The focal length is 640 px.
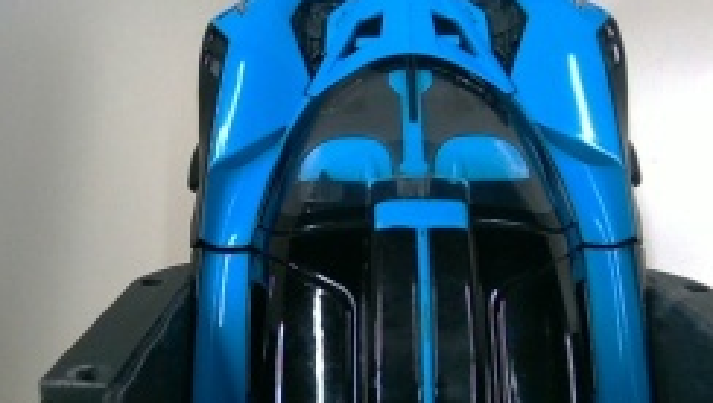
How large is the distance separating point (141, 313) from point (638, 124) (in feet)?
0.568

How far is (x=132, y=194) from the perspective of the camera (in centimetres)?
21.7

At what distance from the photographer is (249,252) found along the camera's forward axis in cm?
8.6

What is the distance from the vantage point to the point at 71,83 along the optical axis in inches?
9.08

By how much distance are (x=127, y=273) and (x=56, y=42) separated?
0.301ft

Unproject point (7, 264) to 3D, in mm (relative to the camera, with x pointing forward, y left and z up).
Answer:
(216, 121, -22)

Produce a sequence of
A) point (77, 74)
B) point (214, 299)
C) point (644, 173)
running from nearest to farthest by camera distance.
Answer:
1. point (214, 299)
2. point (644, 173)
3. point (77, 74)

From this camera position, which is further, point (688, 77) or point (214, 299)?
point (688, 77)

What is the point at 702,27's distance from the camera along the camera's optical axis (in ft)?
0.685

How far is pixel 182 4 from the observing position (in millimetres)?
233

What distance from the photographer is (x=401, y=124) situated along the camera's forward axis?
0.089 m

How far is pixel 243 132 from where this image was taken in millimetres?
91

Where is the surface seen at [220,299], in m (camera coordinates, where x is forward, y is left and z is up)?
(0.085, 0.018, -0.013)

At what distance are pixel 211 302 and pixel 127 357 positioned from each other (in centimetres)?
1.7

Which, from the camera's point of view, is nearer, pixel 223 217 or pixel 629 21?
pixel 223 217

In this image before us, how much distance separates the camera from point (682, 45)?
0.682 ft

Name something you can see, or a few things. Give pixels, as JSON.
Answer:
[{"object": "car", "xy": [419, 331]}]

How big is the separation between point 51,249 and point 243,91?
0.155 meters
